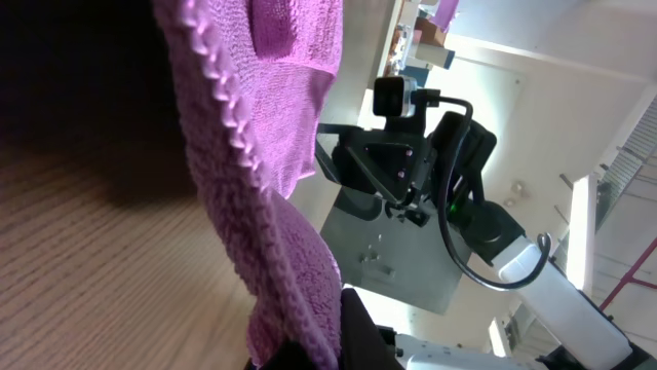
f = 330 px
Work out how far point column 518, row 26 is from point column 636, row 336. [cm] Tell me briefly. Measured point to point, point column 518, row 26 and point column 636, row 336 are 281 cm apart.
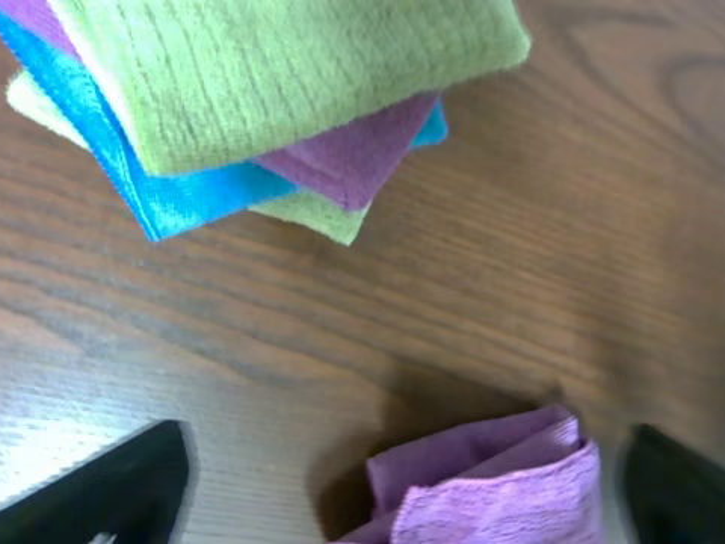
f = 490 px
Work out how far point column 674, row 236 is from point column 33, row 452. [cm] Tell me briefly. Measured point to point, point column 674, row 236 and point column 33, row 452 are 39 cm apart.
